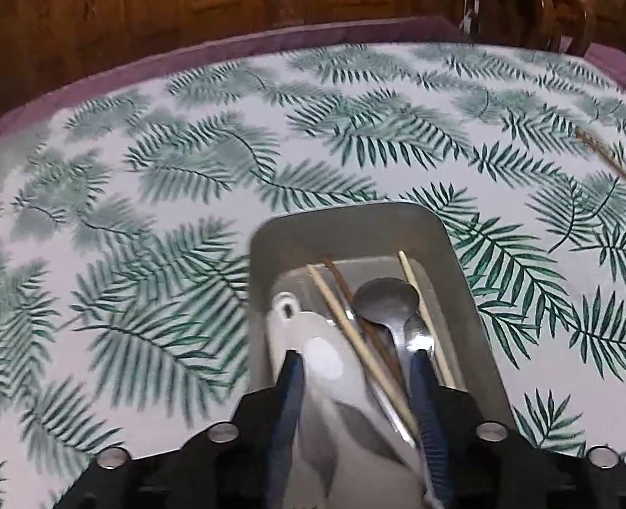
What's the camera depth reading for the grey metal tray located at (346,223)? Answer: The grey metal tray located at (346,223) sits about 25.4 cm away.
Less than 20 cm from the camera: is that where the metal spoon located at (387,302) is? (yes/no) Answer: No.
Which object, the white spoon located at (309,339) or the spot at (155,129), has more distance to the camera? Answer: It's the spot at (155,129).
Compare the spot at (494,459) with the spot at (325,221): which one is closer to the camera? Answer: The spot at (494,459), it seems.
How far away does the spot at (370,394) sit from the point where this was shot? Answer: 21.0 cm.
